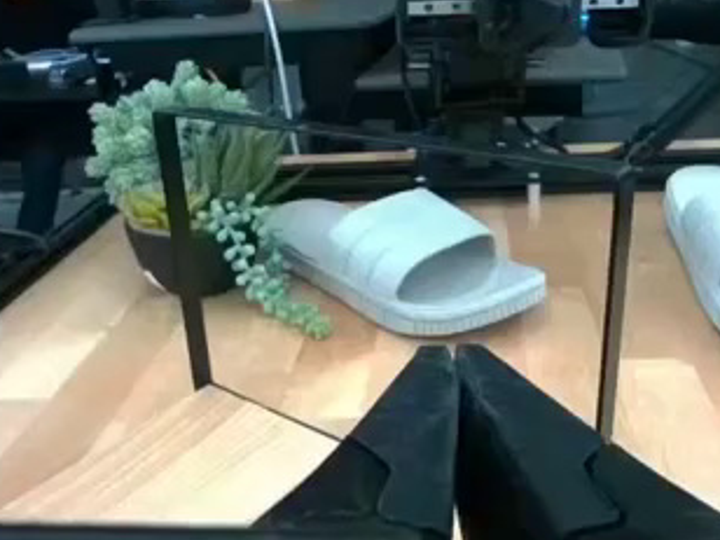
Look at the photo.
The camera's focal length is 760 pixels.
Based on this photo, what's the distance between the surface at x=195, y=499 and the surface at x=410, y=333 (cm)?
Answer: 22.8 cm.
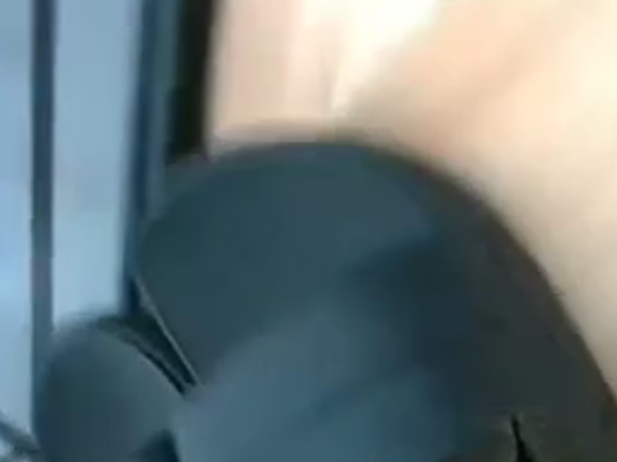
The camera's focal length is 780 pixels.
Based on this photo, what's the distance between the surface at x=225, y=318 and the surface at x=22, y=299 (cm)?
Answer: 183.5 cm.
